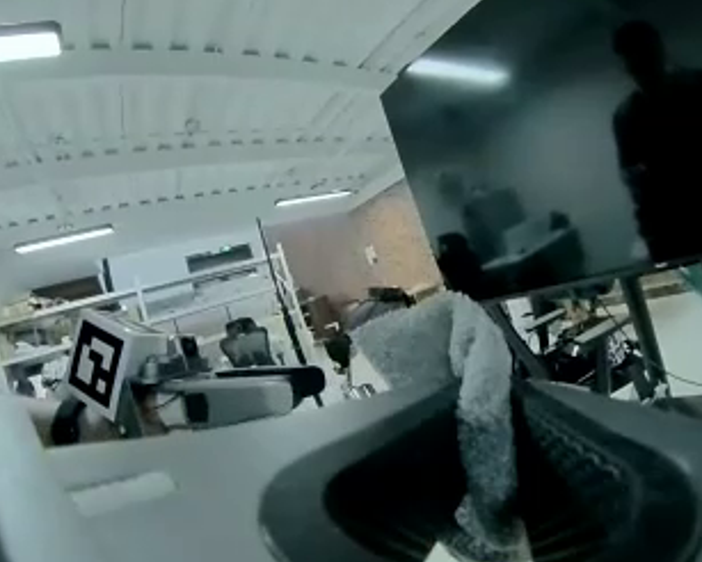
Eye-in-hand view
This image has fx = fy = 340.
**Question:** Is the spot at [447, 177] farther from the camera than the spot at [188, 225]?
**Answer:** No

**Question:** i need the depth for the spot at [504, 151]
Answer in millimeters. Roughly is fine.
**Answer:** About 692 mm

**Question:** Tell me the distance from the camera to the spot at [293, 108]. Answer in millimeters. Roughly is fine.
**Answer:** About 3278 mm

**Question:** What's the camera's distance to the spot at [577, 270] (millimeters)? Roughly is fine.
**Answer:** About 628 mm

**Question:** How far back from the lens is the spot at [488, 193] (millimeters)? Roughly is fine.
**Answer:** About 771 mm

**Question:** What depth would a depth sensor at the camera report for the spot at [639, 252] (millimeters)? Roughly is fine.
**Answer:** About 494 mm

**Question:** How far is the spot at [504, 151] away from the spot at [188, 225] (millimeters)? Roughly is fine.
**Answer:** About 4886 mm

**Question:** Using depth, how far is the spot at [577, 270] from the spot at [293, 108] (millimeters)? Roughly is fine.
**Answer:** About 3300 mm

